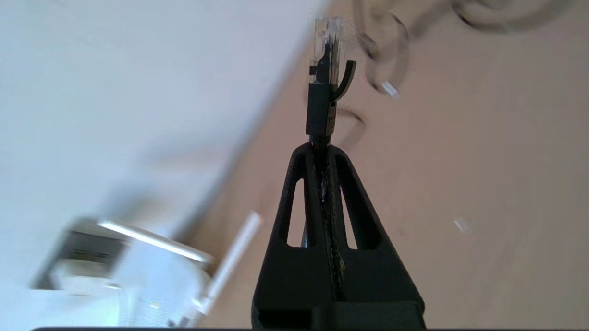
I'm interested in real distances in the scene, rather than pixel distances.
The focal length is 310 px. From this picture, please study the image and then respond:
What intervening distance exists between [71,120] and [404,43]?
0.467 meters

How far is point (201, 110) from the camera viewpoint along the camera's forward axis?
0.483 m

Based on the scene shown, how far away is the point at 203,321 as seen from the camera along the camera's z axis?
0.482 meters

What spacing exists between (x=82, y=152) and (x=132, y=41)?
15.4 cm

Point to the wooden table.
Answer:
(488, 182)

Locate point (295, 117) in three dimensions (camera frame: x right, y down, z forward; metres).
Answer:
(0.001, -0.083, 0.535)

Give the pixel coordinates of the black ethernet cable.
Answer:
(321, 100)

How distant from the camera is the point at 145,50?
0.406 m

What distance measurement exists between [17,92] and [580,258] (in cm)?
58.0

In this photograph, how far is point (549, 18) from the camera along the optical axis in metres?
0.371

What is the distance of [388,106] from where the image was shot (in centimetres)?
44.4

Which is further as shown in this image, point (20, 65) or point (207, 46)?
point (207, 46)

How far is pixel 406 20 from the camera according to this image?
19.20 inches

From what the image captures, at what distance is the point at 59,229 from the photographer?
40.2 cm

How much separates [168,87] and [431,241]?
39.4cm

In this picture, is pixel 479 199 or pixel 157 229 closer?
pixel 479 199

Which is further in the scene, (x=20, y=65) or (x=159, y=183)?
(x=159, y=183)

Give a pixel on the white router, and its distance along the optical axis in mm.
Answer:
[142,283], 505 mm

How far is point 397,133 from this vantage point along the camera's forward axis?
0.419 m

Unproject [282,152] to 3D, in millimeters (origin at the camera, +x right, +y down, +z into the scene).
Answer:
(-20, -21, 517)
